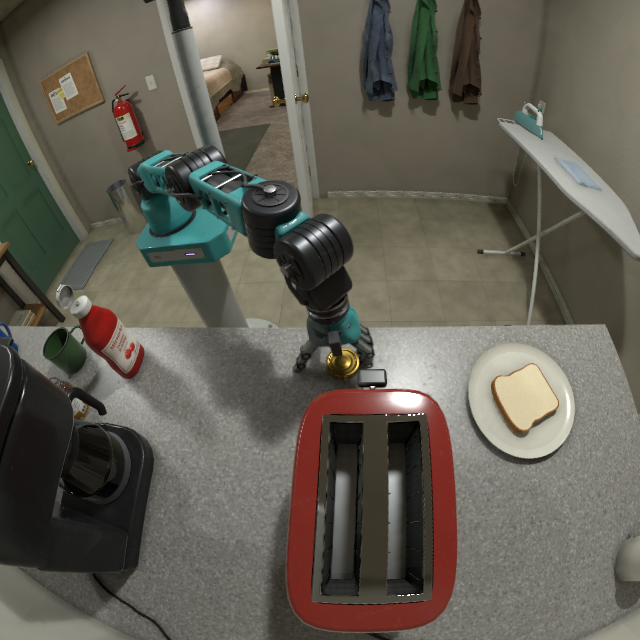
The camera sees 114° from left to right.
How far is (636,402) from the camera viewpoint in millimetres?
936

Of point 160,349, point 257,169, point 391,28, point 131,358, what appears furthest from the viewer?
point 257,169

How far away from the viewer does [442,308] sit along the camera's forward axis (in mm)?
1727

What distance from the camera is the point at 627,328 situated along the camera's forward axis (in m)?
1.039

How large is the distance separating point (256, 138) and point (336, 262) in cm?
386.2

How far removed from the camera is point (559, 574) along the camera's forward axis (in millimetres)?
286

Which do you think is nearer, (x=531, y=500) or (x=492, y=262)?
(x=531, y=500)

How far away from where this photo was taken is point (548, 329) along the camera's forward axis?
1.810ft

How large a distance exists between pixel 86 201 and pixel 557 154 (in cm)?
372.3

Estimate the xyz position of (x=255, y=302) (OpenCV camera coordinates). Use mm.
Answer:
(-379, -103, 1869)

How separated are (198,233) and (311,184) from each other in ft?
5.843

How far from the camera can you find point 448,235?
2.096 metres

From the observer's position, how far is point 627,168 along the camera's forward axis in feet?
2.941

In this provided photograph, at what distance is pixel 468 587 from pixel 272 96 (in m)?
5.688

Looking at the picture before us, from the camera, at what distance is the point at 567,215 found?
148.6 cm

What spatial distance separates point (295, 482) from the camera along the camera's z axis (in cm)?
27.1

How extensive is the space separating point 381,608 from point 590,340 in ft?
2.151

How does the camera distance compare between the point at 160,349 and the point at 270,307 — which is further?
the point at 270,307

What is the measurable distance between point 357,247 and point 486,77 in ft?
5.034

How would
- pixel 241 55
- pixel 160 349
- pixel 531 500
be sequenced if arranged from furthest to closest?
pixel 241 55, pixel 160 349, pixel 531 500

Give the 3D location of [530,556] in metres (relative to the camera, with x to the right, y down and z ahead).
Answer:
(0.318, 0.357, 0.319)

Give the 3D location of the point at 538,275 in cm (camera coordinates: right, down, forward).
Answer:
(147.5, -30.0, 181.7)
